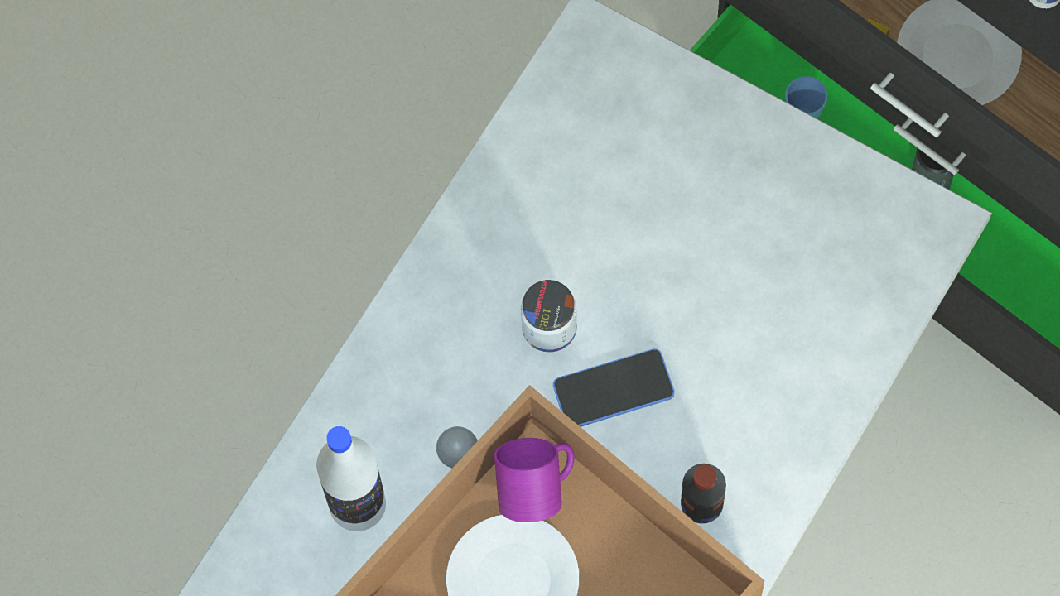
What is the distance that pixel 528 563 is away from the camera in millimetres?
3901

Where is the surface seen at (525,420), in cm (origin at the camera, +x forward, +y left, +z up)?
(392.8, 0.6, -16.2)

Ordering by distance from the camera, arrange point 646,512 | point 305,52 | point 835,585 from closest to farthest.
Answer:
point 646,512 < point 835,585 < point 305,52

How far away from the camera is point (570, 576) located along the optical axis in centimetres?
388.4

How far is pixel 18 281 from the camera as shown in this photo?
4887 mm

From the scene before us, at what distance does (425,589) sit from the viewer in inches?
153.38

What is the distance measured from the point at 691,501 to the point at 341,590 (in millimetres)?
467

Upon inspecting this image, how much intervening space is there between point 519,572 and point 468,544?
77mm

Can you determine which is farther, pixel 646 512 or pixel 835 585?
pixel 835 585

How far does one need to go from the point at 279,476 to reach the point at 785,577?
1060mm

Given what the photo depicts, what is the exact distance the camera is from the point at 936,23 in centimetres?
425.2

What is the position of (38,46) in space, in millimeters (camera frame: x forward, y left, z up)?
(5030, 835, 427)

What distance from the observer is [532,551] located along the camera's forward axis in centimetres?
390.6

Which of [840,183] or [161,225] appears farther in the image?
[161,225]

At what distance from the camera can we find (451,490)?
3856 millimetres

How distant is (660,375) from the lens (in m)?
3.983

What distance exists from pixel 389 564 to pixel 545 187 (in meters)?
0.589
